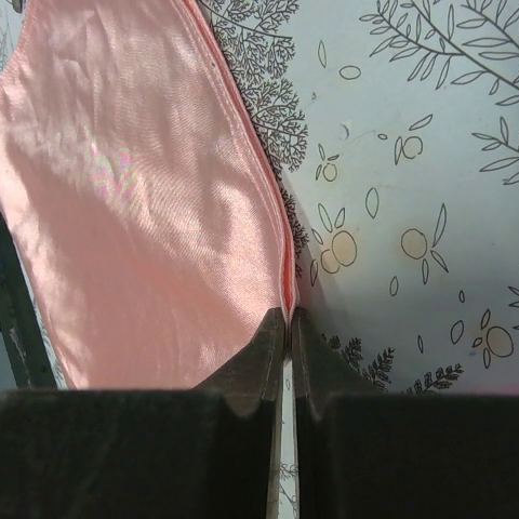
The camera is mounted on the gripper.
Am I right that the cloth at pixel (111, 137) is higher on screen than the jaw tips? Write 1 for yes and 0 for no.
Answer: 1
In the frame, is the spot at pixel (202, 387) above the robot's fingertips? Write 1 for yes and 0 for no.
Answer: 0
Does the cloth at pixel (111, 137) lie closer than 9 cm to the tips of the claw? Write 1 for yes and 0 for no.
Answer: 0
